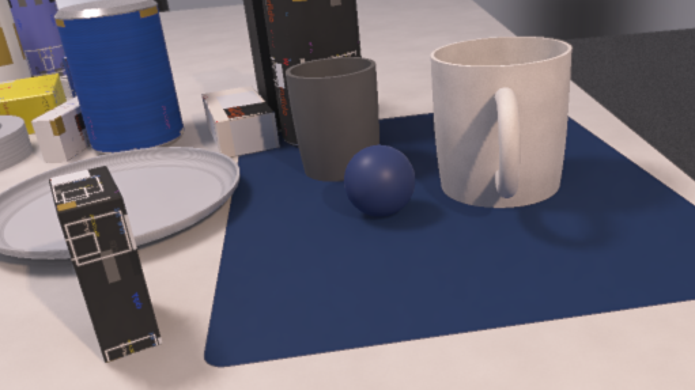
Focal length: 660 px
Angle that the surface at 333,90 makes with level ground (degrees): 90 deg
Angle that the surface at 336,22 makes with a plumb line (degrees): 0 deg
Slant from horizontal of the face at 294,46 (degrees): 90 deg
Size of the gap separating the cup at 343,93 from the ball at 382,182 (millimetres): 36 mm
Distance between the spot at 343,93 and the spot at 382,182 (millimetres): 79 mm
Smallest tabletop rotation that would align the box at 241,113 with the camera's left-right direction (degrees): 72 deg
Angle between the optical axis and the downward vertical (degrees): 67 deg
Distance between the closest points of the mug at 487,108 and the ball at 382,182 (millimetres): 21 mm
